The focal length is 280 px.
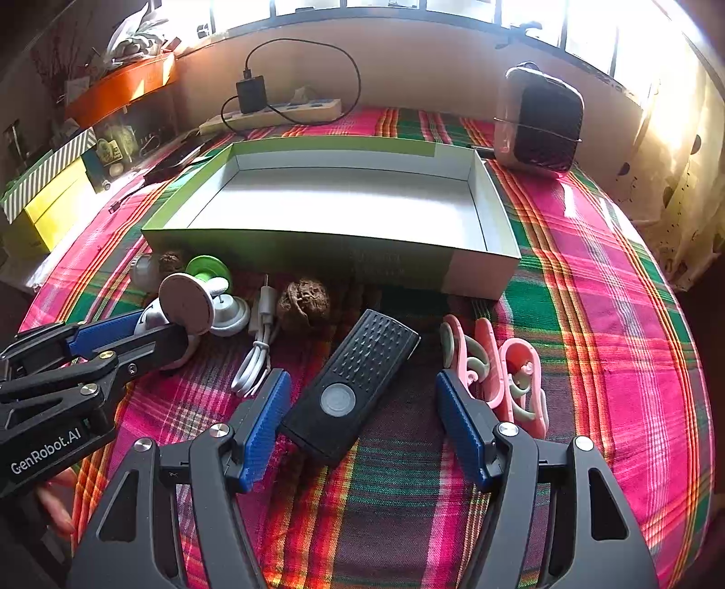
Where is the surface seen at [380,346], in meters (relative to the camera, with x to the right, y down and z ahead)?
(0.008, 0.017, 0.111)

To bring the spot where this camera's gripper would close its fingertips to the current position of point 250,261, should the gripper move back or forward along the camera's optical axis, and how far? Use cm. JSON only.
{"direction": "forward", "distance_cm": 2.9}

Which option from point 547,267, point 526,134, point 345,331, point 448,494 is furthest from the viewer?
point 526,134

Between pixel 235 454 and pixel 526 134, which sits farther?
pixel 526 134

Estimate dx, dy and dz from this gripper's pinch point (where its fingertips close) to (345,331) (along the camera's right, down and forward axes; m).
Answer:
(-0.009, -0.022, 0.012)

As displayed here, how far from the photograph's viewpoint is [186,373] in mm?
124

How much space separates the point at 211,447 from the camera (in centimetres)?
6.2

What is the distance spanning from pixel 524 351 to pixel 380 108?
0.490 meters

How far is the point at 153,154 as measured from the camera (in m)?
0.387

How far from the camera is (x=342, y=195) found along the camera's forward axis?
0.215 m

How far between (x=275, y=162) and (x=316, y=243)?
170 mm

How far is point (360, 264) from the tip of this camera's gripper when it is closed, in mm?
59

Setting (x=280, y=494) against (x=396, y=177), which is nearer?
(x=280, y=494)

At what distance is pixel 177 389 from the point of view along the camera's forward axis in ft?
0.389

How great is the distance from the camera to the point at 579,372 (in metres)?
0.120

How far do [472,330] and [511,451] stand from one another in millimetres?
83

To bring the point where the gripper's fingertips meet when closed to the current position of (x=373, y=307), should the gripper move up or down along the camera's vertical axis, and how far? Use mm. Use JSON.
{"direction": "up", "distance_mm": 34}

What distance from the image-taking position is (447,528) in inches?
3.23

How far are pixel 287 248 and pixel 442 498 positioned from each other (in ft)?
0.465

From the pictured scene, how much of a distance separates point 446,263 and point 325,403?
0.087 metres

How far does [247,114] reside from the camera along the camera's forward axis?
0.371 metres

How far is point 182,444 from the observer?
6.5 cm

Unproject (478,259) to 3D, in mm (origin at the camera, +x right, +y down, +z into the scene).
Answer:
(58, -22, 128)

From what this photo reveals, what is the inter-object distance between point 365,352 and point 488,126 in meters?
0.502

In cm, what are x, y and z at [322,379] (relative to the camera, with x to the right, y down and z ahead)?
(-1.4, 2.9, 10.3)

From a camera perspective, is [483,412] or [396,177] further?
[396,177]

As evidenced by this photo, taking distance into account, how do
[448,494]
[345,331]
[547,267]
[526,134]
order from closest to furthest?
1. [448,494]
2. [345,331]
3. [547,267]
4. [526,134]
